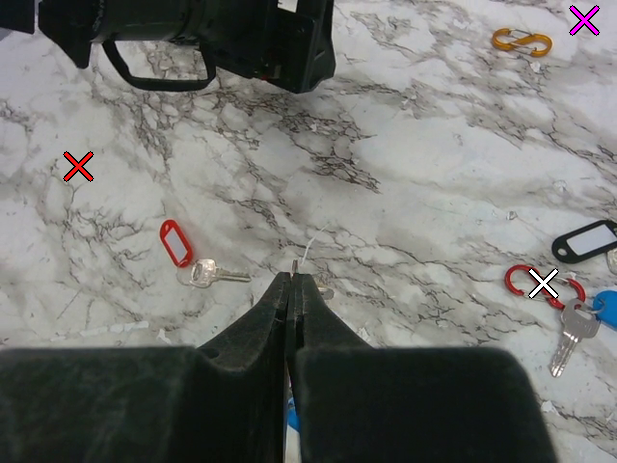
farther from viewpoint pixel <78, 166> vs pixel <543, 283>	pixel <78, 166>
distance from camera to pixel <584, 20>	35 centimeters
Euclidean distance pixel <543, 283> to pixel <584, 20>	26 centimeters
